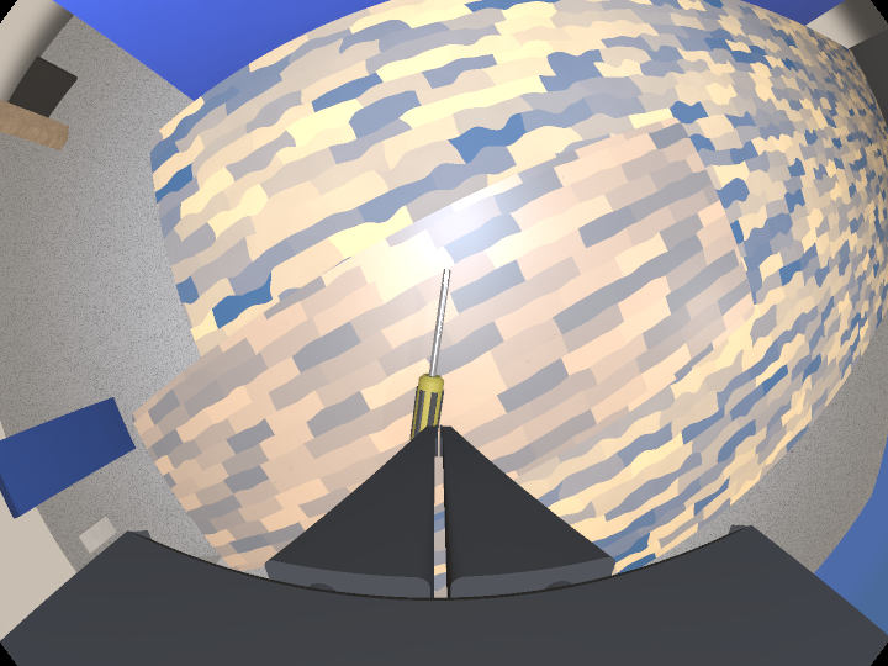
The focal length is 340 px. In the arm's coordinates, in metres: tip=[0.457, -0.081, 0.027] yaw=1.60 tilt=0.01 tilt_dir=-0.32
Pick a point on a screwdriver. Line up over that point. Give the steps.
Screwdriver: at (432, 382)
Spot straight below the gripper: (438, 381)
Error right in the image ≈ -0.004 m
Error up in the image ≈ -0.001 m
Image right, in the arm's axes = (cos(yaw), sin(yaw)) = (cos(1.60), sin(1.60)) = (-0.029, 1.000)
Image up, in the arm's axes = (-sin(yaw), cos(yaw)) = (-1.000, -0.029)
Move = error right × image right + error up × image up = -0.004 × (-0.029, 1.000) + (-0.001) × (-1.000, -0.029) = (0.001, -0.004) m
New position = tip + move = (0.457, -0.081) + (0.001, -0.004) = (0.458, -0.085) m
Distance to move = √(0.001² + (-0.004)²) = 0.004 m
Lined up before moving (within 0.02 m)? 0.004 < 0.02, so yes
